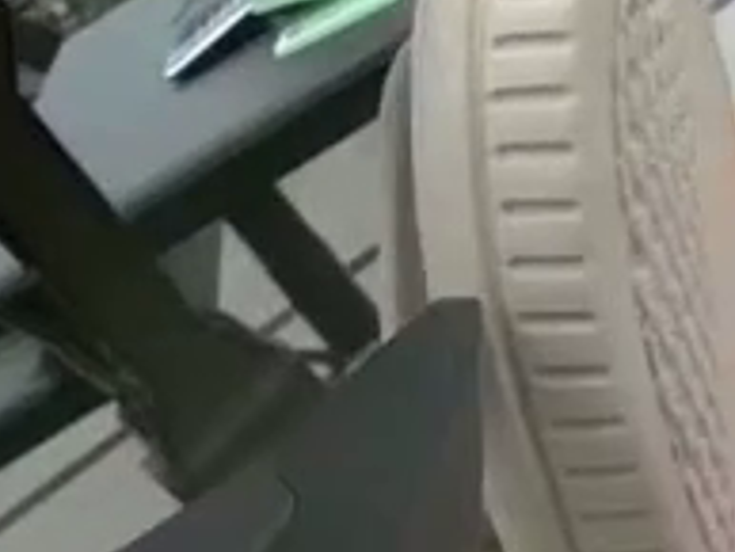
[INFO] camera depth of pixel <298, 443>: 78 mm.
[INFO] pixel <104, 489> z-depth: 2787 mm.
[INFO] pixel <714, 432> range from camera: 131 mm.
